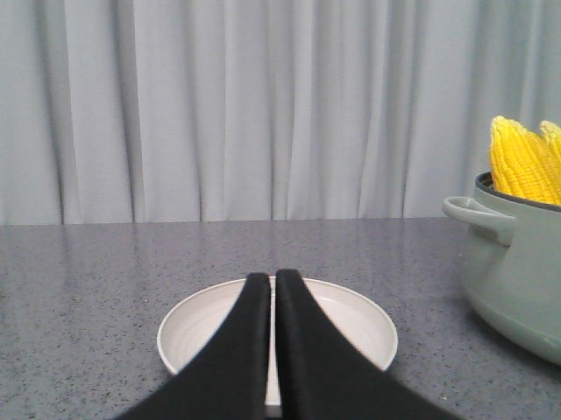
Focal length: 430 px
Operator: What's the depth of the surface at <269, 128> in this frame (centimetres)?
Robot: Roughly 76.1 centimetres from the viewpoint.
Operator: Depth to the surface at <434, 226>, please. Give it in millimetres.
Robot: Roughly 743 millimetres from the viewpoint.
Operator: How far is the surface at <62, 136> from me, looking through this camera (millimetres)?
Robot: 763 millimetres.
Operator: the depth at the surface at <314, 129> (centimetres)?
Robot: 75.2 centimetres.
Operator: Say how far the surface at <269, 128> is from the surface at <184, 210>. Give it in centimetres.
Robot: I get 21.1 centimetres.
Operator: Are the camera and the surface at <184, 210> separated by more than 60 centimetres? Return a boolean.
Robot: True
